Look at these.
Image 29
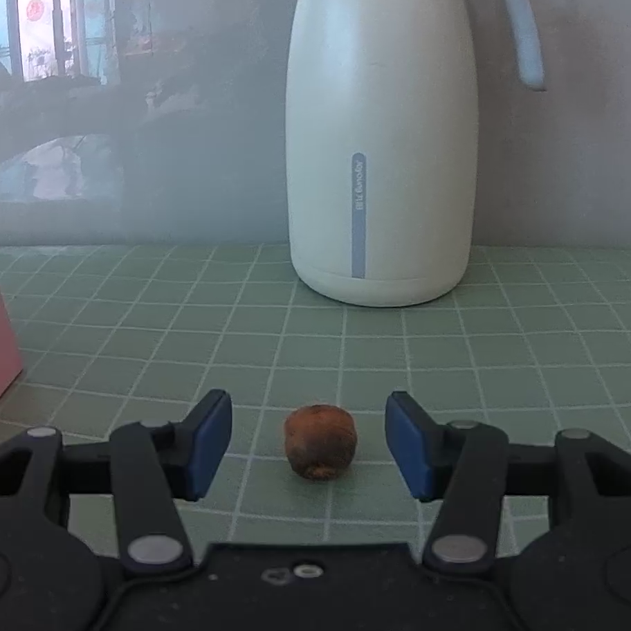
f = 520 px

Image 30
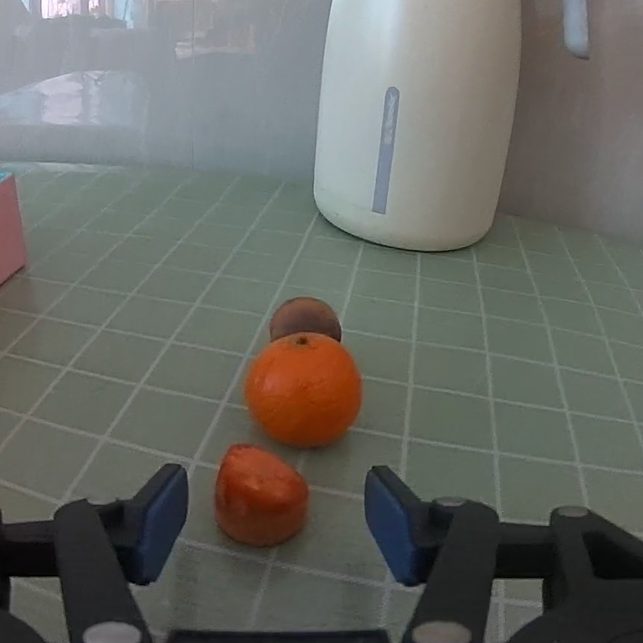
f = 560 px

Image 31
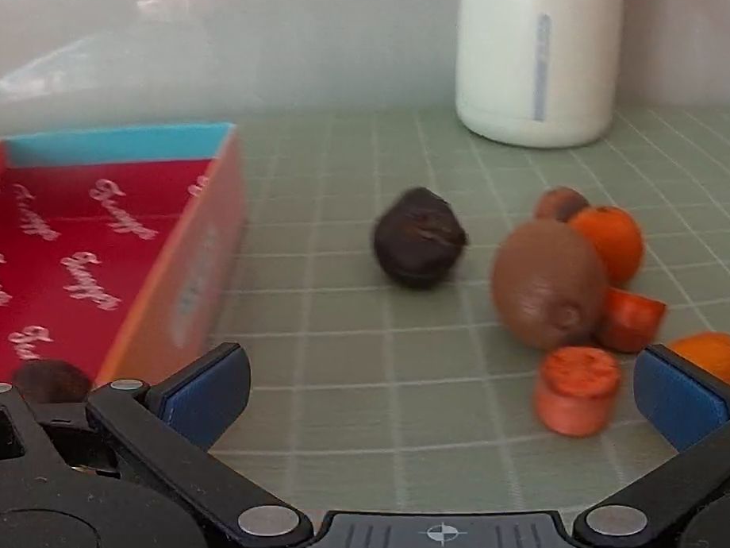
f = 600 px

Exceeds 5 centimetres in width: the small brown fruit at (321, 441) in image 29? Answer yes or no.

no

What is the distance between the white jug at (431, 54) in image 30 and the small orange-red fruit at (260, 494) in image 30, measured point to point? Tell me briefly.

Approximately 25.4 centimetres.

